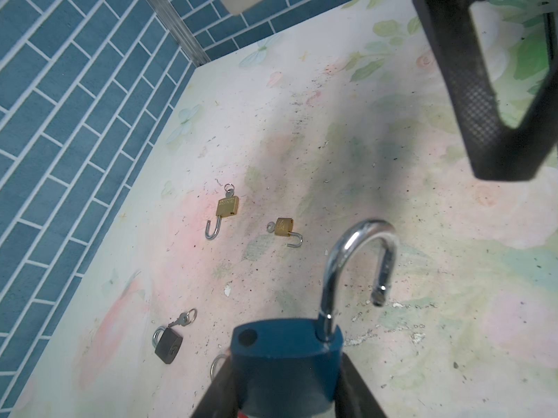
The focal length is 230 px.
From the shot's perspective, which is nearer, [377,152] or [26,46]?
[377,152]

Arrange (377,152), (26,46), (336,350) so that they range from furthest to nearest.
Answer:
(26,46)
(377,152)
(336,350)

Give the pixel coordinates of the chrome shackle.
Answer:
(358, 246)

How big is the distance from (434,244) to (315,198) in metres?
0.138

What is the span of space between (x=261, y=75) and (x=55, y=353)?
0.643 m

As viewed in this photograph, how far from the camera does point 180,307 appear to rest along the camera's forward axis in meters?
0.327

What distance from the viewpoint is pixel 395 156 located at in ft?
0.890

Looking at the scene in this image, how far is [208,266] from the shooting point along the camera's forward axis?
0.335m

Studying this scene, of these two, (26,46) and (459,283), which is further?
(26,46)

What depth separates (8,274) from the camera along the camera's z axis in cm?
44.0

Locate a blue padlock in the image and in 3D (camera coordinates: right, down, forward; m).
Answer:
(286, 361), at (0.002, 0.044, 0.069)

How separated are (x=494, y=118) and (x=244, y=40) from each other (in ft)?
2.467

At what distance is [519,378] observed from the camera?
0.146 metres

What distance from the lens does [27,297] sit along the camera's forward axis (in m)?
0.459

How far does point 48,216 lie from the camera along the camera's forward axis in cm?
48.6

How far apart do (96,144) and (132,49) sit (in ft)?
0.793

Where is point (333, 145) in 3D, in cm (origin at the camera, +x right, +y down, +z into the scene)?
(7.5, -8.0, 32.5)

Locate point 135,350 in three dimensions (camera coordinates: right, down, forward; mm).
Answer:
(-209, 192, 333)

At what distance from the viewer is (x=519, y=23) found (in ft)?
0.902
